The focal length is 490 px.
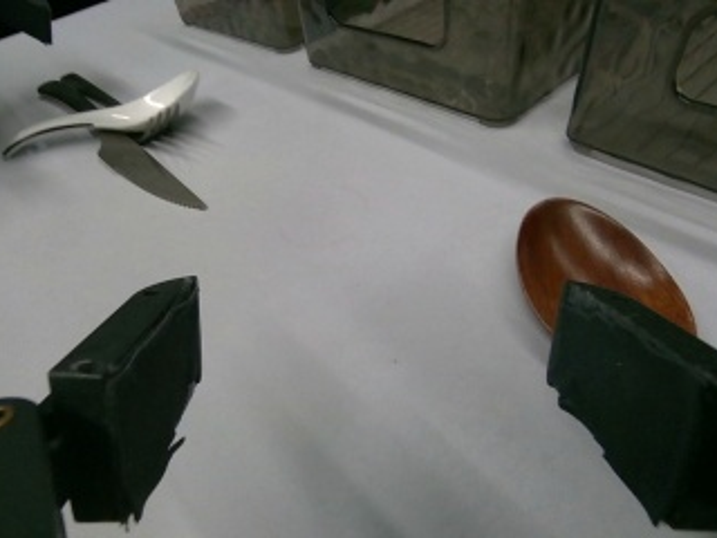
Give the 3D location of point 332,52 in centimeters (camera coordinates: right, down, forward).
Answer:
(-1.6, -12.8, 28.7)

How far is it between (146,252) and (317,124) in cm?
11.2

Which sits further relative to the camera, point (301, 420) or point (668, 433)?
point (301, 420)

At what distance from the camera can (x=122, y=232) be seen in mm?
217

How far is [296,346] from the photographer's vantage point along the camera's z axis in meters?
0.161

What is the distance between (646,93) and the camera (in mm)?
179

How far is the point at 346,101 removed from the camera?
272mm

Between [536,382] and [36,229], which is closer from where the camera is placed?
[536,382]

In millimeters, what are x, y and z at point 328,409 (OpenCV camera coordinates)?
(-9, 42, 144)

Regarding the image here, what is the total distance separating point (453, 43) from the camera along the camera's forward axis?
0.223 metres

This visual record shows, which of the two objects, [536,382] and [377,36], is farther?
[377,36]

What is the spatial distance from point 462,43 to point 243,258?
5.37 inches

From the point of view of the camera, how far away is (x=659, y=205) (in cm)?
18.5

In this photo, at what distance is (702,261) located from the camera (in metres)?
0.165

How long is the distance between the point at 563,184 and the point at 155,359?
17.7 centimetres

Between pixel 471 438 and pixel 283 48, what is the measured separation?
0.290 meters

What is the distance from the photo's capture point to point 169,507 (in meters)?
0.129
